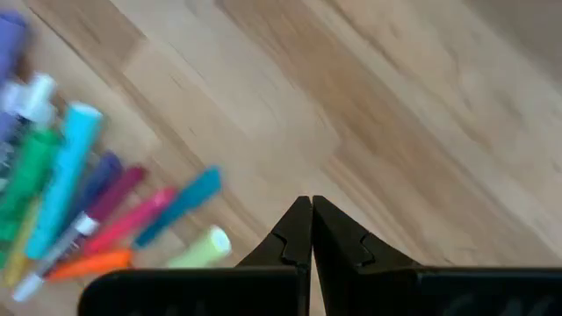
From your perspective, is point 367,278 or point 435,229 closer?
point 367,278

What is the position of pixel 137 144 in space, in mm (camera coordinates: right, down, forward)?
(-101, -10, 194)

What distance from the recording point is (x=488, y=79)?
5.99 inches

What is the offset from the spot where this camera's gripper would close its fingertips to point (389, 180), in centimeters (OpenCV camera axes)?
(5.1, -0.6, 5.9)

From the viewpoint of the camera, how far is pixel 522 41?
14.7cm

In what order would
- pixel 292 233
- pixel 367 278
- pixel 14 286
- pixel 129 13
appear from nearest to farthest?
pixel 367 278 < pixel 292 233 < pixel 129 13 < pixel 14 286

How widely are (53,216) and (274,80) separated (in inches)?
6.98

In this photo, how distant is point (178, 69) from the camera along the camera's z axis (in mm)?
182

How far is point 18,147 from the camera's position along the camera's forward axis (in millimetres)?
193

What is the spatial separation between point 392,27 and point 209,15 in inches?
4.26

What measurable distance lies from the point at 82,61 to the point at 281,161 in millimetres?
154

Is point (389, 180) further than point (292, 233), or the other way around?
point (389, 180)

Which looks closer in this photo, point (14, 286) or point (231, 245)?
point (231, 245)

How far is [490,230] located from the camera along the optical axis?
0.162m

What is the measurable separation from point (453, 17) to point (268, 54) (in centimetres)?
10.3

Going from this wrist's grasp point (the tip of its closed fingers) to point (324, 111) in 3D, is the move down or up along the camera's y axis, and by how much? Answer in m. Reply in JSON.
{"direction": "up", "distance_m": 0.046}

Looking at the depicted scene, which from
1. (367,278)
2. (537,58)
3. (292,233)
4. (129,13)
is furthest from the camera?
(129,13)

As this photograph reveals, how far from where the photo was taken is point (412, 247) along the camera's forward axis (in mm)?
171

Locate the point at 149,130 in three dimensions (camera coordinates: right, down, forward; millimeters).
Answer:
(-91, -19, 191)

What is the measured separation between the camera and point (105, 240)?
8.10 inches

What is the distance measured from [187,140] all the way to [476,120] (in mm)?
172

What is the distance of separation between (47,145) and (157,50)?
0.324ft

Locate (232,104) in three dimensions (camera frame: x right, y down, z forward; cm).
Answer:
(-3.3, -3.4, 17.9)

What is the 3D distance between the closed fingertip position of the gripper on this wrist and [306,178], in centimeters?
6.8

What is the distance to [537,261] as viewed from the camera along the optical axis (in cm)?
16.0

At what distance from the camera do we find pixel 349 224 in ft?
0.263

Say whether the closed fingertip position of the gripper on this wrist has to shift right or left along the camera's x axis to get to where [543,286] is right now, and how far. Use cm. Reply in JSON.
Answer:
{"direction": "right", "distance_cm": 2.2}
